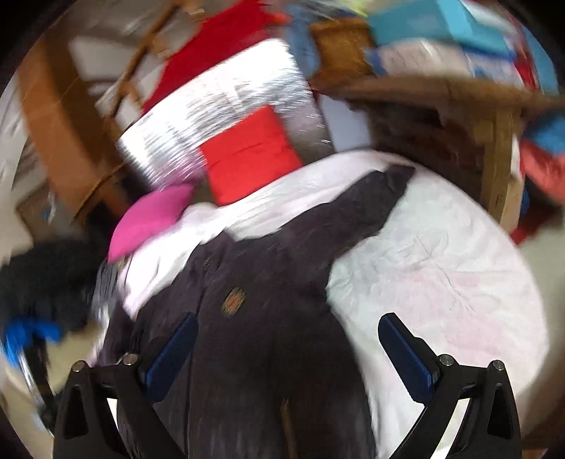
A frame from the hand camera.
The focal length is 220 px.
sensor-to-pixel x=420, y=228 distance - 0.333 m.
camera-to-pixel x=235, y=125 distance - 0.868 m.
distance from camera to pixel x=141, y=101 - 0.758 m.
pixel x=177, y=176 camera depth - 1.005 m.
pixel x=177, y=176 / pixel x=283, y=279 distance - 0.978 m.
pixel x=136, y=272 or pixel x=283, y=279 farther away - Pixel x=136, y=272.
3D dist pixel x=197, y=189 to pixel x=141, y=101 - 0.631 m.
